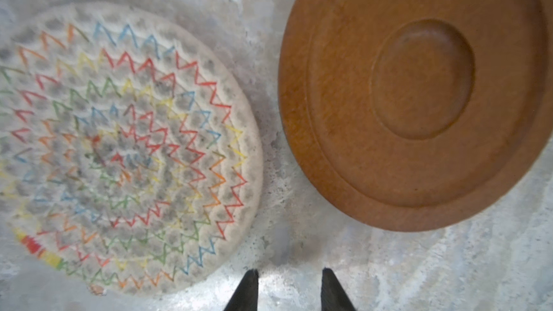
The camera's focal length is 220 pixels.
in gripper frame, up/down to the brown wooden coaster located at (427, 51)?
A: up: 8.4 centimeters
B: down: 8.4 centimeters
A: up: 8.4 centimeters
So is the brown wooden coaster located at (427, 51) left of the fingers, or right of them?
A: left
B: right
B: right
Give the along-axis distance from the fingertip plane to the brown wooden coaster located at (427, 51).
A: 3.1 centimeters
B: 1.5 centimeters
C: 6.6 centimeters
A: 3.1 centimeters
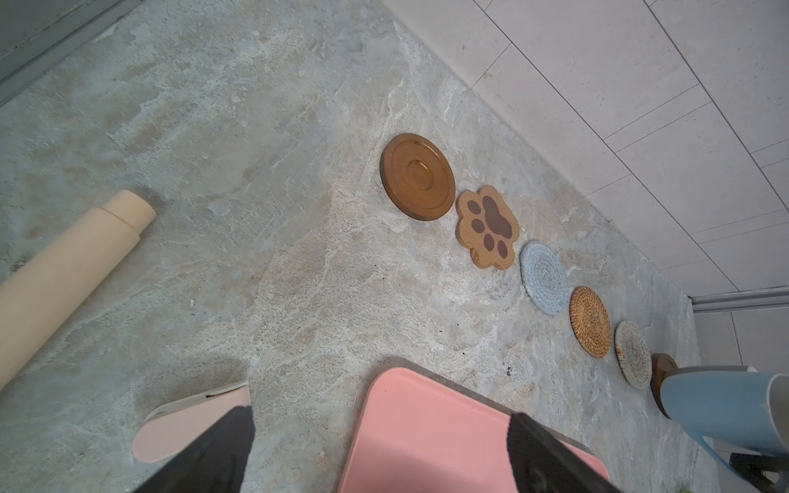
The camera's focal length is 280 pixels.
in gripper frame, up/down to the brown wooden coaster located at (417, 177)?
up: 1.4 centimeters
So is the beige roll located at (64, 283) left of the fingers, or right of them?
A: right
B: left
B: left
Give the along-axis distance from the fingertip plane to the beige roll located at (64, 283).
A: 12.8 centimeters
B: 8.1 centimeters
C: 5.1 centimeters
B: 8.1 centimeters
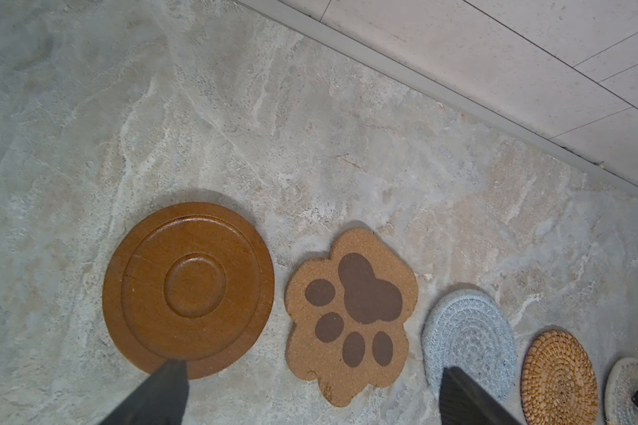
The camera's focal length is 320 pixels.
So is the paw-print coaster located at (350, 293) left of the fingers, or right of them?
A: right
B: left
A: right
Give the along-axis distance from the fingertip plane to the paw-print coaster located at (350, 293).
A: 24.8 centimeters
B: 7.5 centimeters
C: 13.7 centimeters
C: 13.7 centimeters
